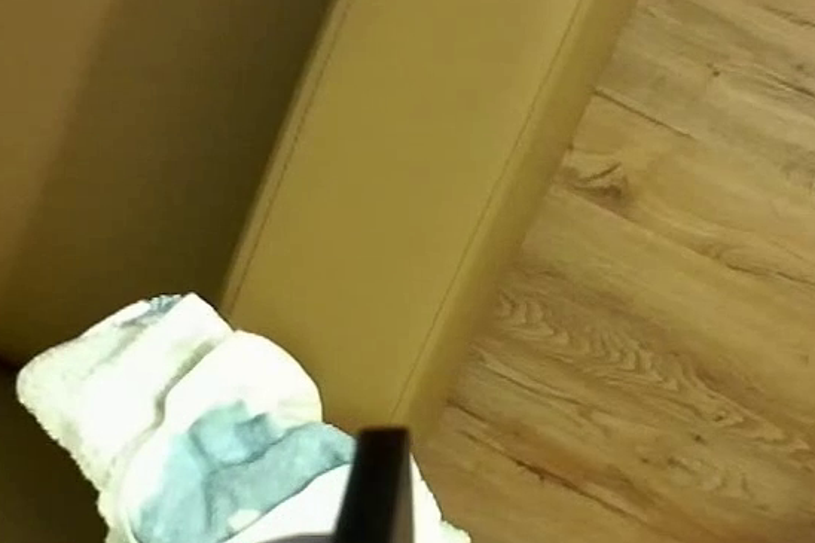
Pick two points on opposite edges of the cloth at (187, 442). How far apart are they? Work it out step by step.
True span ≈ 10.7 cm
Opposite edges: (99, 492), (307, 377)
Span in the image = √((307 - 99)² + (492 - 377)²) = 238 px
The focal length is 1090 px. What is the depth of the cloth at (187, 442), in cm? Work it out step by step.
Distance = focal length × true span / span in the image = 1090 × 10.7 / 238 = 49.0 cm
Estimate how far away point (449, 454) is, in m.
1.29
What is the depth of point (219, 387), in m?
0.50
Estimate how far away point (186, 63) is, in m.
0.70
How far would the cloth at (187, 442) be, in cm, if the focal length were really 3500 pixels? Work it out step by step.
Distance = focal length × true span / span in the image = 3500 × 10.7 / 238 = 157.4 cm
